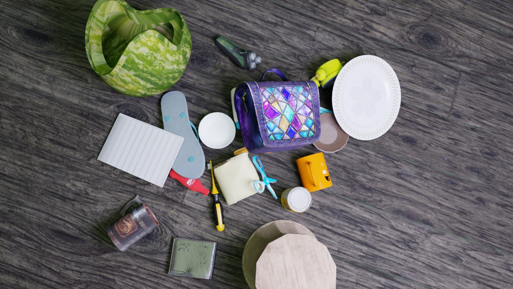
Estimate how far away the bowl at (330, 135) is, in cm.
106.6
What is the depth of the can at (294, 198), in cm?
99.4
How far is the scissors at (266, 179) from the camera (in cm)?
99.4
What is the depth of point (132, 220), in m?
0.93
